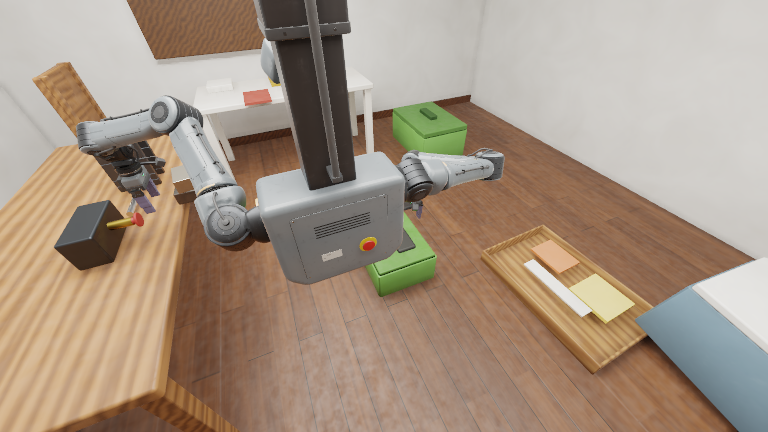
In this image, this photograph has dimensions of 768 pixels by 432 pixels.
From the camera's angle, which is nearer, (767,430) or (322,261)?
(322,261)

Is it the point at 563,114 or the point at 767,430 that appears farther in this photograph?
the point at 563,114

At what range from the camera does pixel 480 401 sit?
1.340 metres

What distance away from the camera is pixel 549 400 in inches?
52.64

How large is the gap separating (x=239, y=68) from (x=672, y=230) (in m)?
3.929

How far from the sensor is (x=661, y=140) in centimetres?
222.0

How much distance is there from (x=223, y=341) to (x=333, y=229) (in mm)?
1342

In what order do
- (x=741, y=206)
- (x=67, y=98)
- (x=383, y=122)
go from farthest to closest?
1. (x=383, y=122)
2. (x=741, y=206)
3. (x=67, y=98)

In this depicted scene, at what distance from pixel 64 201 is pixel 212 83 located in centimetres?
163.7

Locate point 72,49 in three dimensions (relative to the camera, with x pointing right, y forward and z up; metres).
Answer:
(-2.507, 2.346, 1.340)

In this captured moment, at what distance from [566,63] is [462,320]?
261.9 centimetres

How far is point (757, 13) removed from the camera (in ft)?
5.423

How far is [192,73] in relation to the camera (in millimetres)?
2740

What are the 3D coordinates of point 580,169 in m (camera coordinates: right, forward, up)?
(1.869, 2.772, 0.442)

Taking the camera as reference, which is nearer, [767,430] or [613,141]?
[767,430]

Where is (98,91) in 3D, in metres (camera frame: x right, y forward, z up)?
(-2.507, 2.559, 1.093)

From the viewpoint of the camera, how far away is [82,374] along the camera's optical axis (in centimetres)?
71.9

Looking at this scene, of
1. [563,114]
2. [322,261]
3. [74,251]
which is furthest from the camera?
[563,114]

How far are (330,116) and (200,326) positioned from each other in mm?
1686

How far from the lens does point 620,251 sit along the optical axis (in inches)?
78.68

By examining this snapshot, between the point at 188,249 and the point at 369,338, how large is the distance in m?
1.484

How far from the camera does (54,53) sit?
7.613 ft

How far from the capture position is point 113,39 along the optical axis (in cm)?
240.2
